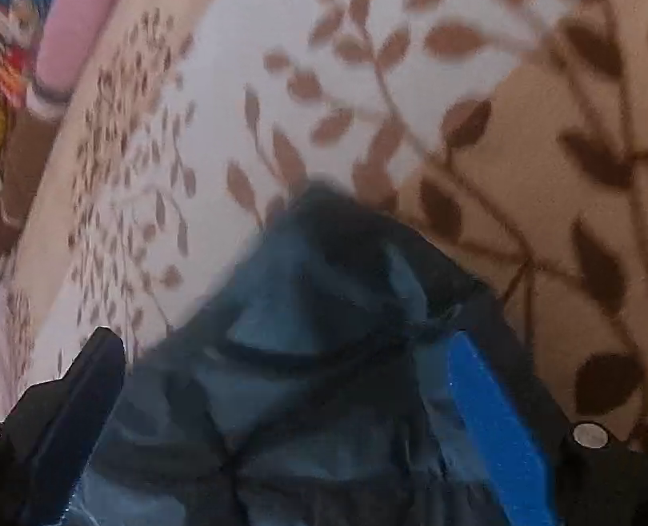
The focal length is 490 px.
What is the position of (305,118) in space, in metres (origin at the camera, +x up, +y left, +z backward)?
(0.076, 0.009, -0.252)

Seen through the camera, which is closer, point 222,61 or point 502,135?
point 502,135

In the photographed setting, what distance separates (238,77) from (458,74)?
0.173m

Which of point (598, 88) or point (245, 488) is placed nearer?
point (598, 88)

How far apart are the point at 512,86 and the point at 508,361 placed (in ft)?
0.394

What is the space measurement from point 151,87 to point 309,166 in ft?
0.852

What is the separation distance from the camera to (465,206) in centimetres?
18.0

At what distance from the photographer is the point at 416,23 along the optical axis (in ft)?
0.656

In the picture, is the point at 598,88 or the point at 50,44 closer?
the point at 598,88

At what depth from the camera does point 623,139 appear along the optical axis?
0.134 m

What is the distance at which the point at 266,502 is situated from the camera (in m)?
0.178

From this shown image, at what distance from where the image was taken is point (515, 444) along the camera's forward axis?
0.242ft

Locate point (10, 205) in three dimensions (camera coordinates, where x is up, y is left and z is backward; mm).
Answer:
(105, 641, -866)

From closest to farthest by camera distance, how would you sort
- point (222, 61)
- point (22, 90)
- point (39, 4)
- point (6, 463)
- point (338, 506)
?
point (6, 463)
point (338, 506)
point (222, 61)
point (39, 4)
point (22, 90)

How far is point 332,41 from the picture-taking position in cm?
24.1

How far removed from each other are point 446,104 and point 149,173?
0.293 m

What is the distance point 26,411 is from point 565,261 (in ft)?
0.503

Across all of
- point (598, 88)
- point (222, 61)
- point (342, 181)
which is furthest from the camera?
point (222, 61)

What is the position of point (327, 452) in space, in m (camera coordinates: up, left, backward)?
(-0.068, -0.002, -0.169)

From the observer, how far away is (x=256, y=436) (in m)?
0.183

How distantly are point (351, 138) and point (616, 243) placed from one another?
0.131 m

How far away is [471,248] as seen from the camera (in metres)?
0.176

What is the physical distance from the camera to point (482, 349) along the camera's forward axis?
8.9 cm
